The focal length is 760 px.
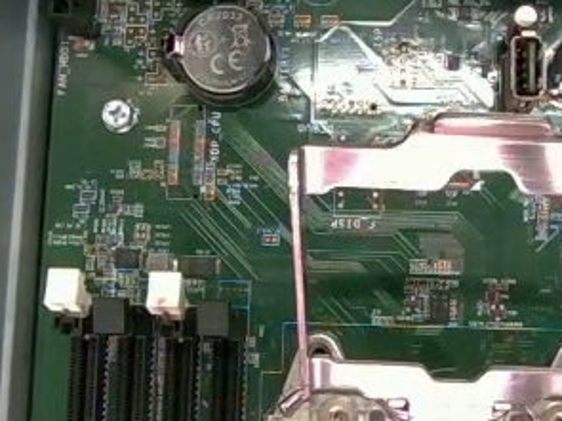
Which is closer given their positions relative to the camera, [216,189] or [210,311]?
[210,311]

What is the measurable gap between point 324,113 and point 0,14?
0.07 m

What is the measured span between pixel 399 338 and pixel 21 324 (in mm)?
82

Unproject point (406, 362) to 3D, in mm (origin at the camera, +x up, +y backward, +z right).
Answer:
(-33, -160, 27)

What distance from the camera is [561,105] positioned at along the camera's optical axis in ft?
0.54

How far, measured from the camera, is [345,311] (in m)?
0.16

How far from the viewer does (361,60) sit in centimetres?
17.2

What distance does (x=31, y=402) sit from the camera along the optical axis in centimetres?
17.0

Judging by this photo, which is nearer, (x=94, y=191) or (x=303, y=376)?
(x=303, y=376)

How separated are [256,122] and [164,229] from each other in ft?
0.10

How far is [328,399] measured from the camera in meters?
0.16

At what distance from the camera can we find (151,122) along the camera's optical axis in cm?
17.6

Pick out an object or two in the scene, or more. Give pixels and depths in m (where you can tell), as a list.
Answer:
- green circuit board (147, 223): 0.172 m
- silvery cpu cover (357, 166)

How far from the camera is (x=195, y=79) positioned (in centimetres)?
17.0

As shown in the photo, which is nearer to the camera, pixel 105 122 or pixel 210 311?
pixel 210 311

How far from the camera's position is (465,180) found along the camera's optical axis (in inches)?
6.45

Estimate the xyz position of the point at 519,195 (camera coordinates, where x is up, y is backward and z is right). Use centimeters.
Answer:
(0.3, -16.2, 5.3)

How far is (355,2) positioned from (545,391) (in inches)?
3.77
